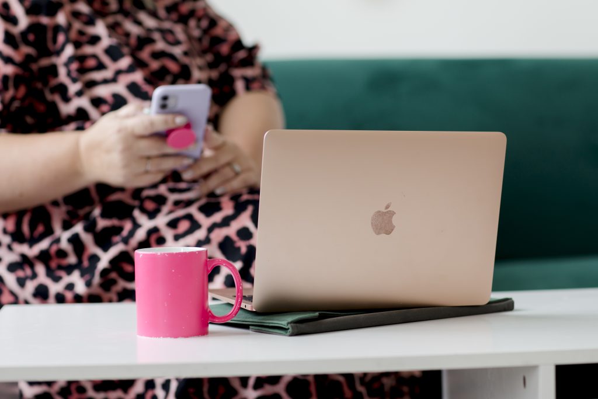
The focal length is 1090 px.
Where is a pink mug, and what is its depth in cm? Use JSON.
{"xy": [177, 292], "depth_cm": 123.9}
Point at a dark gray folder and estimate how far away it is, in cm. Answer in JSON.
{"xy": [351, 317], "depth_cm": 127.8}
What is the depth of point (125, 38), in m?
1.92
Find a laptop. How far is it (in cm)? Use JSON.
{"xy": [375, 221], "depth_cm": 127.1}
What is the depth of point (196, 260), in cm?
124.8
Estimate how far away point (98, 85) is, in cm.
183.3
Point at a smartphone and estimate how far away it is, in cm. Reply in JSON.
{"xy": [185, 107], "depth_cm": 167.3}
